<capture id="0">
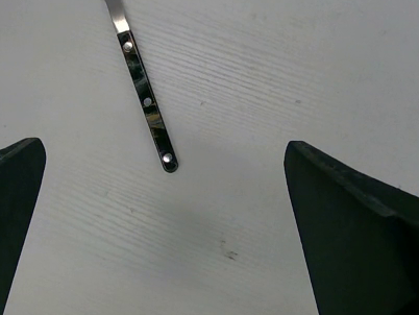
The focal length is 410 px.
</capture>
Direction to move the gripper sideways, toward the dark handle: left.
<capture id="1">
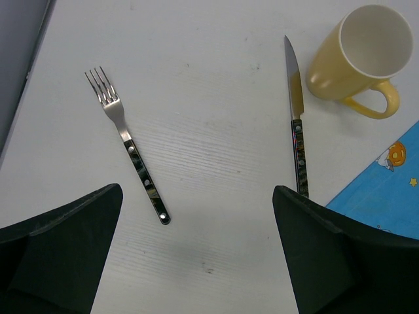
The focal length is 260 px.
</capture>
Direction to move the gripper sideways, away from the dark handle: right.
